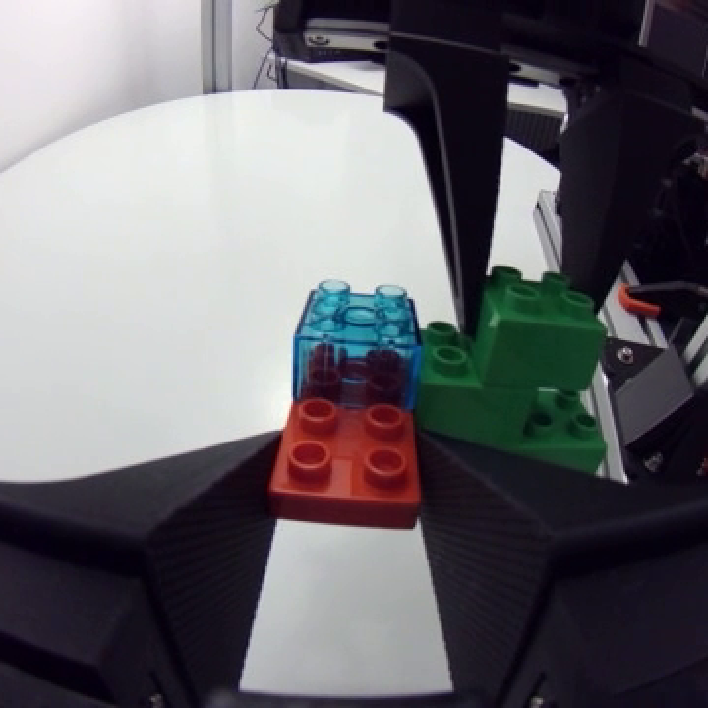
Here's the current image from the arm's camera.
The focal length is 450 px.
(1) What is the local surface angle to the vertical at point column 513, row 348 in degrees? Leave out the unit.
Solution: 18
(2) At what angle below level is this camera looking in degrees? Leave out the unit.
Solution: 46
